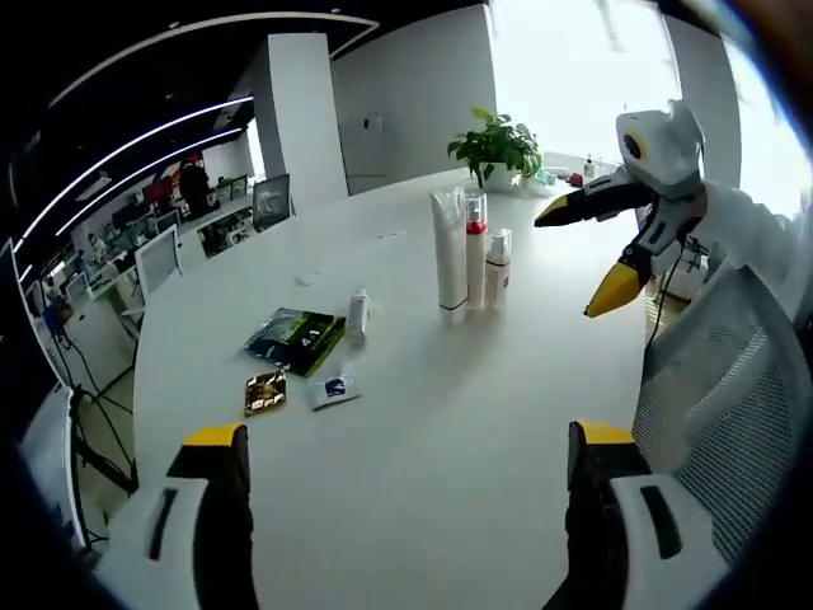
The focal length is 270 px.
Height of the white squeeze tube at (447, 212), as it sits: 17.3 cm
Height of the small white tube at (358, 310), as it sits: 2.9 cm
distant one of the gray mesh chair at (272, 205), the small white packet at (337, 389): The gray mesh chair
